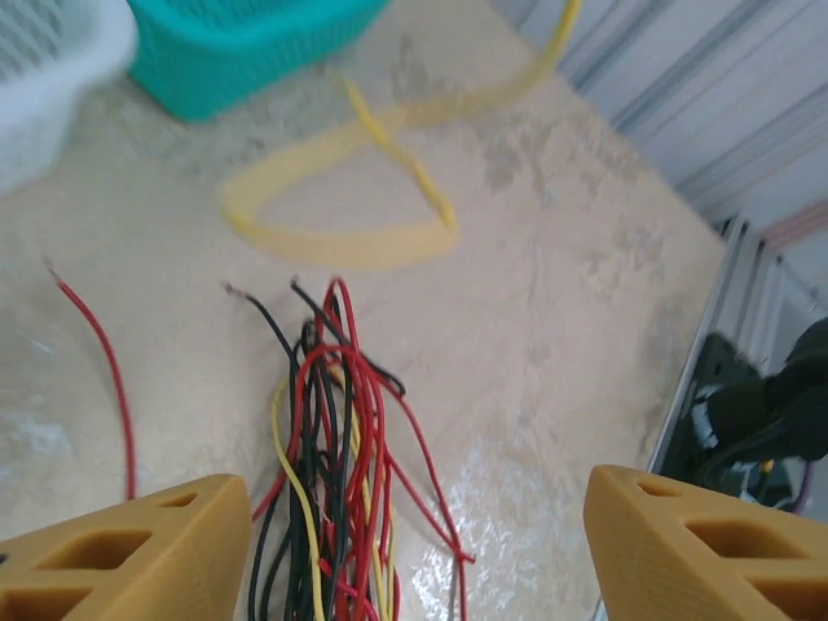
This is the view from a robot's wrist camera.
Please state the horizontal and vertical adjustment that aligns the gripper's axis with the teal basket at (208, 52). No need to be exact. Tell me briefly.
Approximately 0.10 m left and 0.08 m up.
Work out where to send the fingers, relative to themselves, to reach the white basket at (84, 54). No need to be exact. Tell me briefly.
0.13 m left, 0.08 m up and 0.15 m forward in the gripper frame.
depth from camera for the teal basket at (208, 52)
No need to be exact. Tell me briefly.
It's 0.24 m away.
